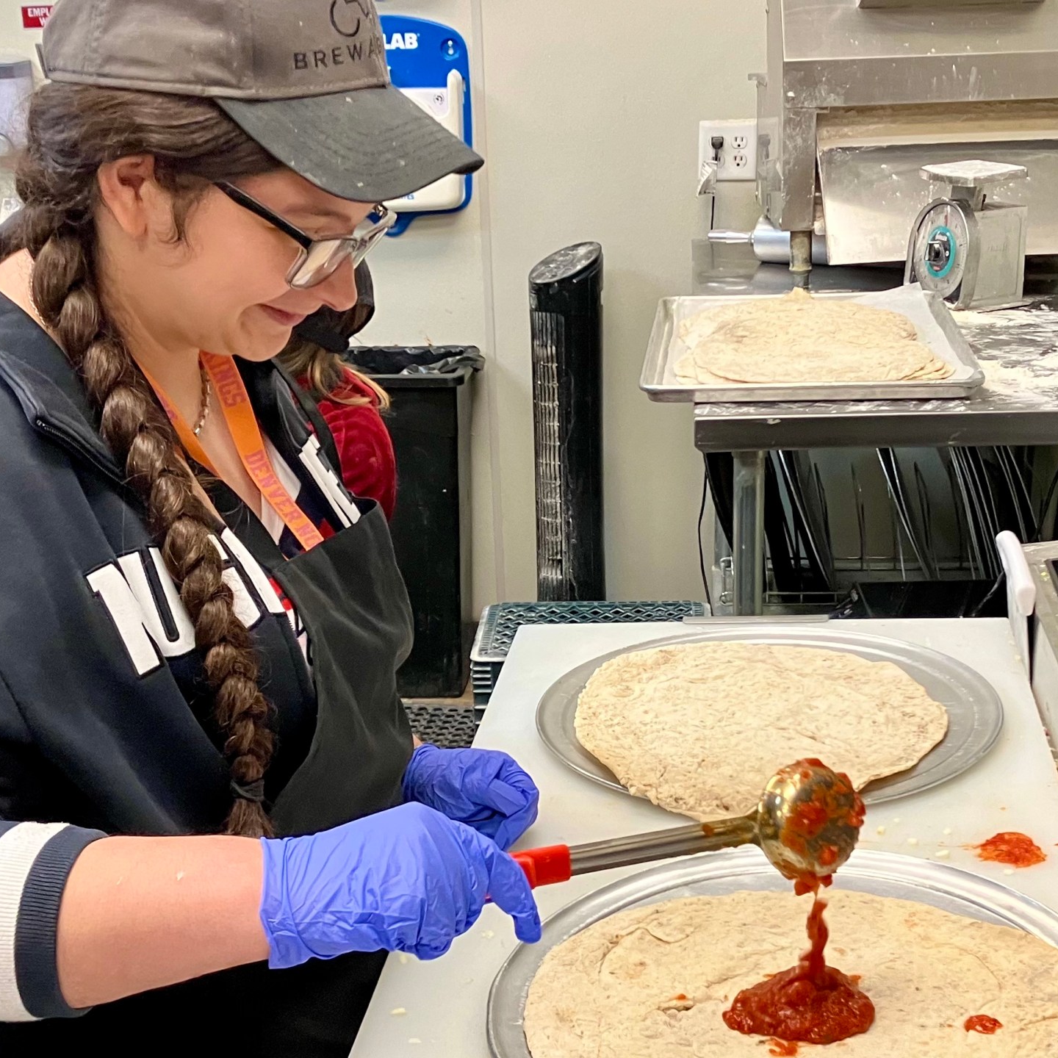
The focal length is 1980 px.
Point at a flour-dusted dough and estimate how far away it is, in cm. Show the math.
Location: (747, 721)
Opposite edges: (574, 725), (943, 714)
Apparent size = √((943 − 574)² + (725 − 714)²) = 369 px
Real size ≈ 31.3 cm
Distance from the camera = focal length × real size ÷ apparent size = 1980 × 31.3 ÷ 369 = 168.0 cm
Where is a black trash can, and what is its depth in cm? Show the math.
Location: (427, 499)
Opposite edges: (419, 349), (438, 695)
Apparent size = √((438 − 419)² + (695 − 349)²) = 347 px
Real size ≈ 59.2 cm
Distance from the camera = focal length × real size ÷ apparent size = 1980 × 59.2 ÷ 347 = 337.8 cm
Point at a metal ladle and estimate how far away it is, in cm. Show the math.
Location: (777, 823)
Opposite edges: (522, 868), (864, 812)
Apparent size = √((864 − 522)² + (868 − 812)²) = 347 px
Real size ≈ 24.0 cm
Distance from the camera = focal length × real size ÷ apparent size = 1980 × 24.0 ÷ 347 = 136.9 cm
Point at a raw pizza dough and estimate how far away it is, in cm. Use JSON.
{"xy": [764, 936], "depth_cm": 142.5}
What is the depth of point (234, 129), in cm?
134.4
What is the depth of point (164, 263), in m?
1.396
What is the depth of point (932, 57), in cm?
265.6
